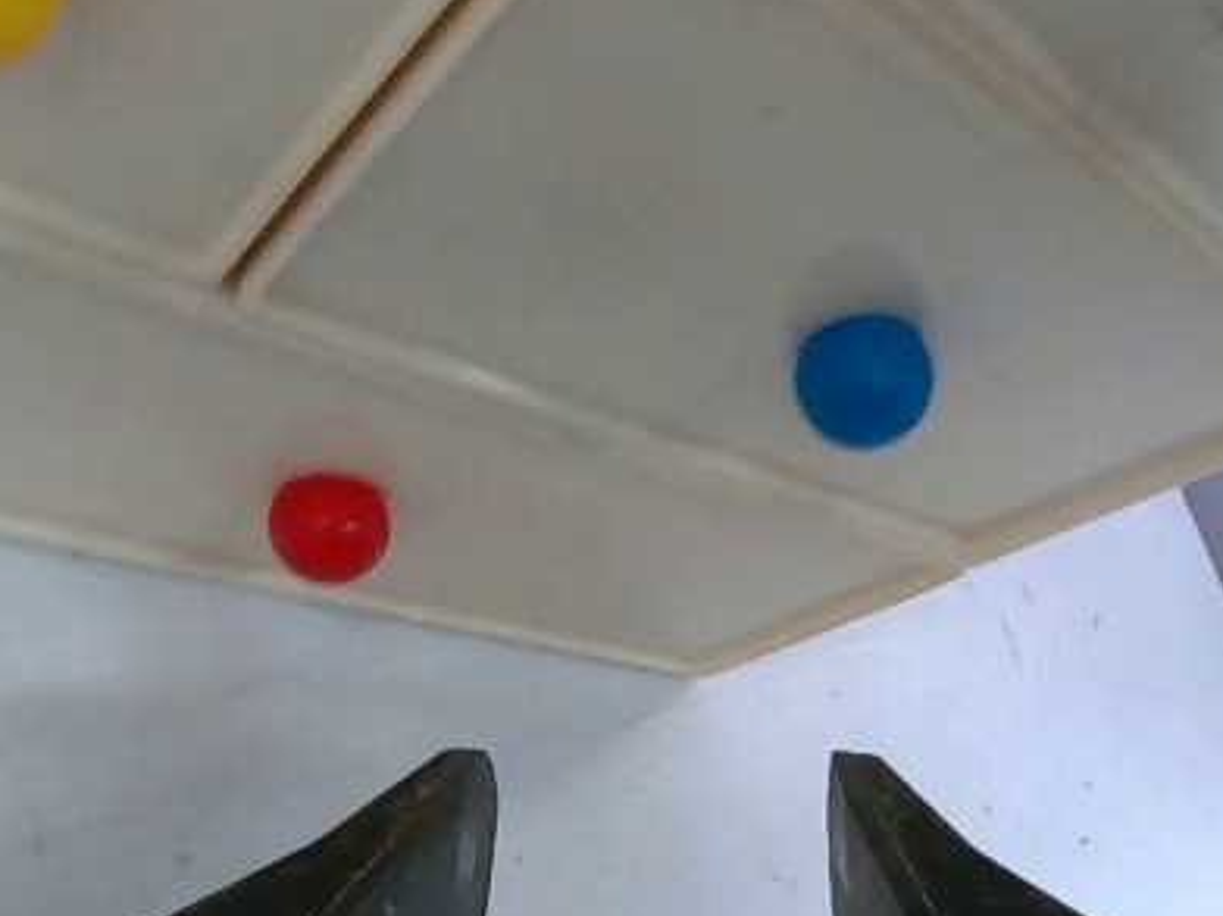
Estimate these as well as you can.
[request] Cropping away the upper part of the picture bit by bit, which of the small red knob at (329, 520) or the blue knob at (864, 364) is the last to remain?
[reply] The small red knob
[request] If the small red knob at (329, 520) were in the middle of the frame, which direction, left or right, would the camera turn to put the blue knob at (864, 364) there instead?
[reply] Right
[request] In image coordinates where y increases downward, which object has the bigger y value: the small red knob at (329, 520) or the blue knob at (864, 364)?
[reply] The small red knob
